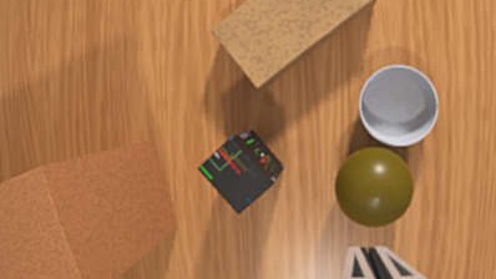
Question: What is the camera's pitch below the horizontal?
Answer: approx. 78 deg

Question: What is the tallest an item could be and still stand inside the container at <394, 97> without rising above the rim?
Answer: approx. 28 millimetres

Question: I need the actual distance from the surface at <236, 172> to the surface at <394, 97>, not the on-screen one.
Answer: approx. 159 millimetres

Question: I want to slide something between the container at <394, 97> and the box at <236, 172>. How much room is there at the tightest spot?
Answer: approx. 80 millimetres

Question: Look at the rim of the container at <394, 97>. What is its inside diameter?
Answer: approx. 64 millimetres

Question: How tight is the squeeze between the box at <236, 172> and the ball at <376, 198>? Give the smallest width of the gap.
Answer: approx. 45 millimetres

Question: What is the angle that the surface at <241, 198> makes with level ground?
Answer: approx. 0 deg

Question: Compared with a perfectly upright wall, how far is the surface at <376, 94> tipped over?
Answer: approx. 90 deg

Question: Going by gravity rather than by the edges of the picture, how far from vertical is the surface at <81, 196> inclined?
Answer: approx. 0 deg

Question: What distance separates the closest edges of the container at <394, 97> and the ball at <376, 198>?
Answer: approx. 5 millimetres

